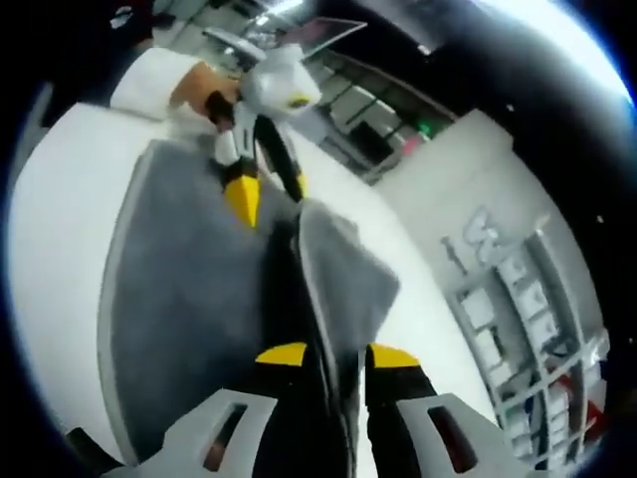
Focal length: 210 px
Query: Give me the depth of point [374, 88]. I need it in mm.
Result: About 3385 mm.
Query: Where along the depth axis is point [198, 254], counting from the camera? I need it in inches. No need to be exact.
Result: 5 in or so.
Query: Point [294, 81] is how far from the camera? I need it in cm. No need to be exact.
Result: That's 16 cm.
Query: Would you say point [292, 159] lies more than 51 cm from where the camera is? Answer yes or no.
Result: no
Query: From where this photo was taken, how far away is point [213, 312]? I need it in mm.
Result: Looks like 113 mm.
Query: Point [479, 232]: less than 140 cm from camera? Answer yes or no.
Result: no
